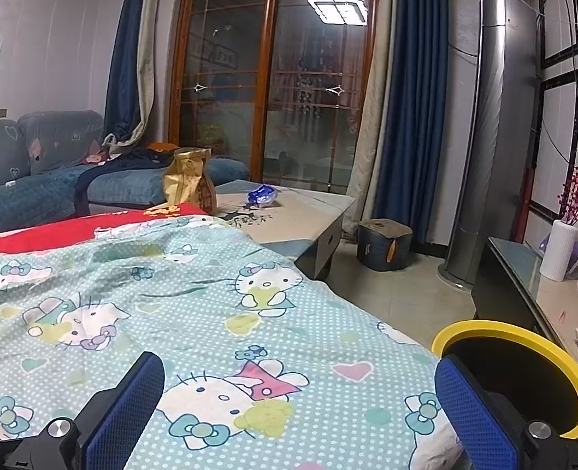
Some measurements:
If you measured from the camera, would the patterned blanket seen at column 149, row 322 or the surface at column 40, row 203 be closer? patterned blanket seen at column 149, row 322
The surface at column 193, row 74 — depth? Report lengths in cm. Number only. 258.7
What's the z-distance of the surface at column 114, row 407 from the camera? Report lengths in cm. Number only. 7.2
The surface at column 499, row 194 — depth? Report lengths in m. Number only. 1.594
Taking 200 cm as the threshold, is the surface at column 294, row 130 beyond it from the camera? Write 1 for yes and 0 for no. 1
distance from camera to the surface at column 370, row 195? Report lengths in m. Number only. 2.123
